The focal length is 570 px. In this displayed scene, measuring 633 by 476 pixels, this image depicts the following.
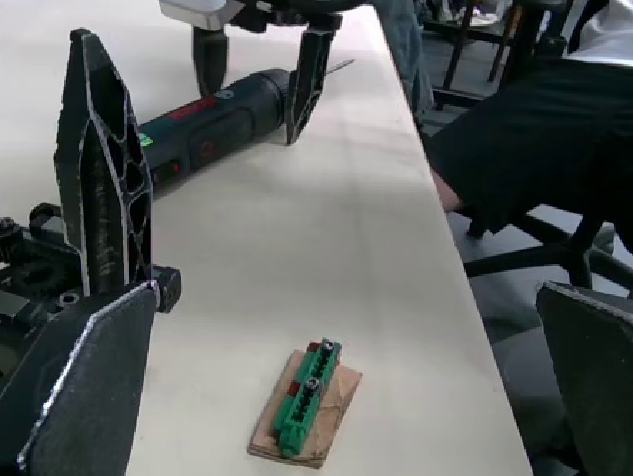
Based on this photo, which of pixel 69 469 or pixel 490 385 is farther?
pixel 490 385

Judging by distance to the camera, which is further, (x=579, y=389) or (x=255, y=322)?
(x=255, y=322)

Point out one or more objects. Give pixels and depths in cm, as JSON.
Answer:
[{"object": "seated person", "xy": [590, 95], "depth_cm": 89.4}]

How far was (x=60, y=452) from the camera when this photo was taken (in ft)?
0.205

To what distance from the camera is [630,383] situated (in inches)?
2.93

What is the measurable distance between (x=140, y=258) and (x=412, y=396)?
0.417 feet

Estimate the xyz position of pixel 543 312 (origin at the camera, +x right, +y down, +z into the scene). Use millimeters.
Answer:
(41, 13, 102)

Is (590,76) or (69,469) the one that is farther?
(590,76)

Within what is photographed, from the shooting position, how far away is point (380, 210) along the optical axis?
0.333m

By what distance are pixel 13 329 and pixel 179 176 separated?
17.5cm

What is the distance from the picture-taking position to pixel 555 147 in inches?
35.01

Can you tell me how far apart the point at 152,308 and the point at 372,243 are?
21.5 cm

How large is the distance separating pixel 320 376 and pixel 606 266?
43.17 inches

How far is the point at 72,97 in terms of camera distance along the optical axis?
5.12 inches

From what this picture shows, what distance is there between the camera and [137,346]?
0.093 meters

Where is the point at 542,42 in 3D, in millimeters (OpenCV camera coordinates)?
(399, -347, 1015)

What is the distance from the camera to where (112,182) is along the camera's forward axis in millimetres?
138

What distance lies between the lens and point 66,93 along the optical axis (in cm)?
13.1
